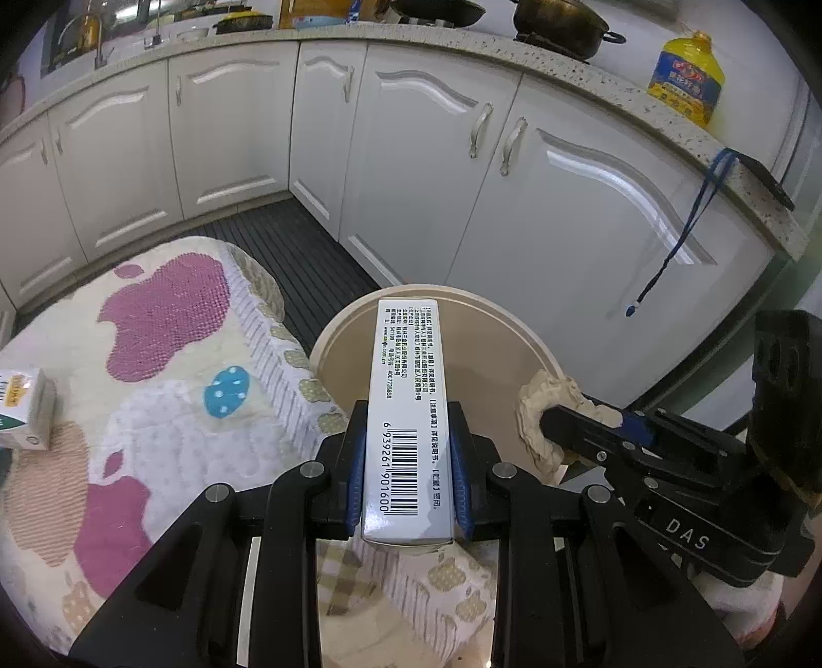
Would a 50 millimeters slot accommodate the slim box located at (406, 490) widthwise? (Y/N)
Y
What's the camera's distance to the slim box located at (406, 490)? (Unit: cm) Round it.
Somewhere near 9 centimeters.
